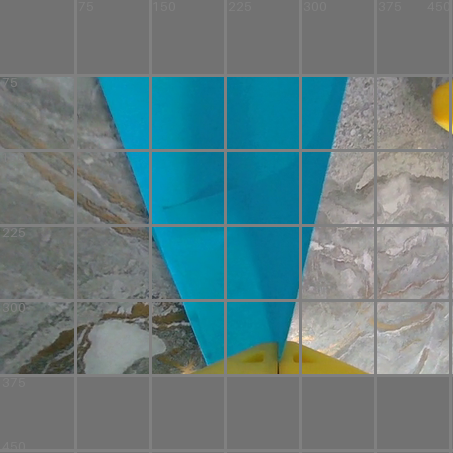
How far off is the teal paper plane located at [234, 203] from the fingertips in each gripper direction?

left 1.3 centimeters; up 3.7 centimeters; forward 2.9 centimeters

